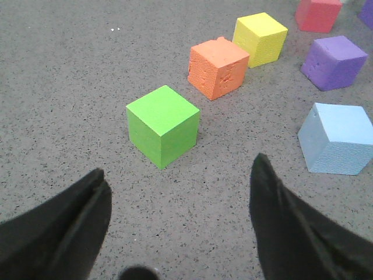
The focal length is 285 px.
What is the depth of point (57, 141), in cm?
35.7
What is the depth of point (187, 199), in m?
0.315
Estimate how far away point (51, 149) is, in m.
0.349
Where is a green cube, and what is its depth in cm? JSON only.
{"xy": [162, 125], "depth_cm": 30.4}
